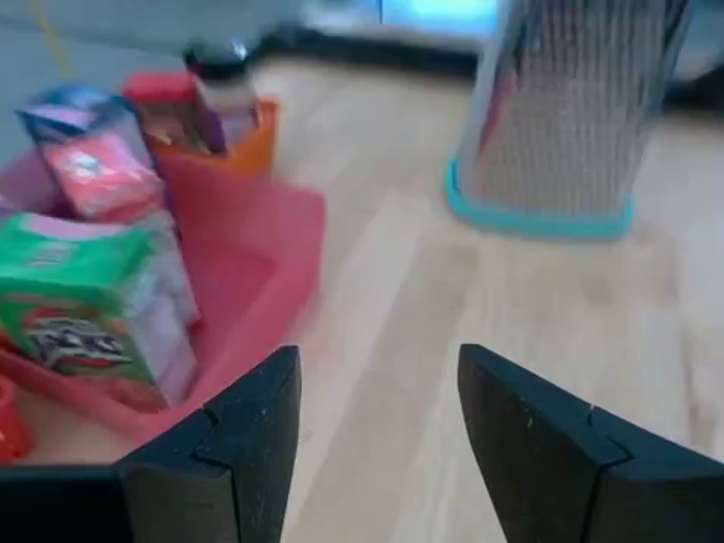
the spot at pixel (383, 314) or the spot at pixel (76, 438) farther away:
the spot at pixel (383, 314)
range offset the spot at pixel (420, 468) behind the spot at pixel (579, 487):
20.5 centimeters
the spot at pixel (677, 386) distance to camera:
30.9 centimeters
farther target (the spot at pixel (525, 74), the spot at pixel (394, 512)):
the spot at pixel (525, 74)
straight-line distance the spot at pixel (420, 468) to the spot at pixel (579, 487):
22.0 centimeters
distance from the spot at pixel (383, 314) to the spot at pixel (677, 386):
18.7 centimeters
